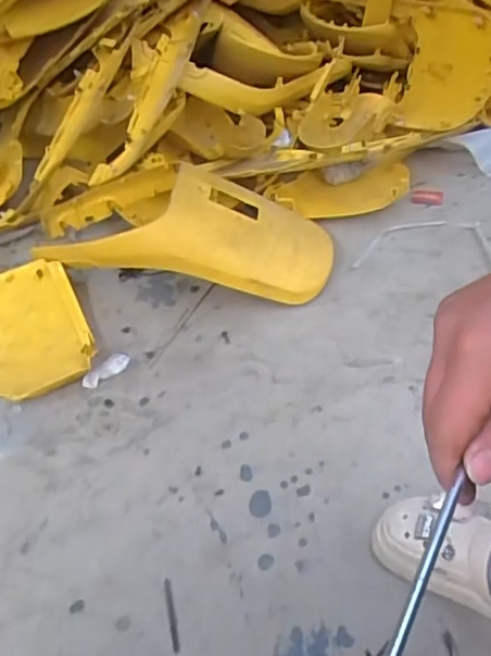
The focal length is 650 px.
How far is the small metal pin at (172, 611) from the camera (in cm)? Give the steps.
Opposite edges: (166, 578), (178, 653)
Physical size ≈ 9.9 cm
Size in pixels = √((178 − 166)² + (653 − 578)²) = 76 px
Distance from the camera = focal length × physical size ÷ size in pixels = 650 × 9.9 ÷ 76 = 84.7 cm
